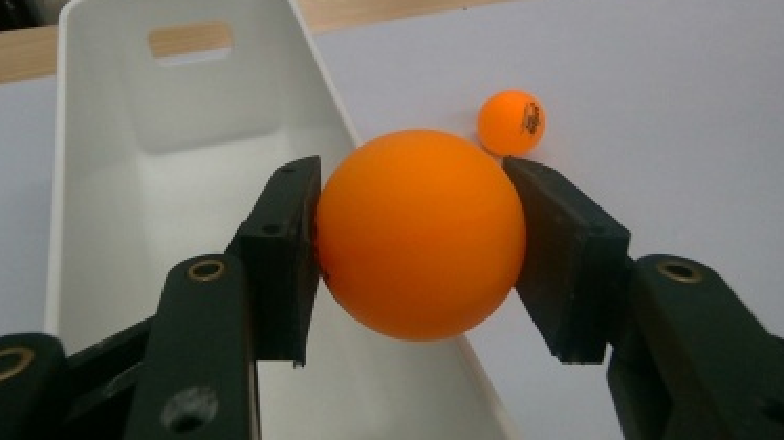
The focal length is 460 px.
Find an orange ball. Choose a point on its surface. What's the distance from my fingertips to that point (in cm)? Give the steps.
Where the fingertips would meet: pixel (405, 196), depth ≈ 11.2 cm
Orange ball: pixel (510, 114), depth ≈ 26.3 cm
Forward = object depth − fingertip depth = 26.3 − 11.2 = 15.1 cm
Right of the fingertips ≈ 7.4 cm
Down from the fingertips ≈ -4.5 cm
Total distance = √(forward² + right² + down²) = √(15.1² + 7.4² + (-4.5)²) = 17.4 cm
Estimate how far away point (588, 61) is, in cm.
36.2
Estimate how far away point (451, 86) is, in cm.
33.1
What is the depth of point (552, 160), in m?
0.290
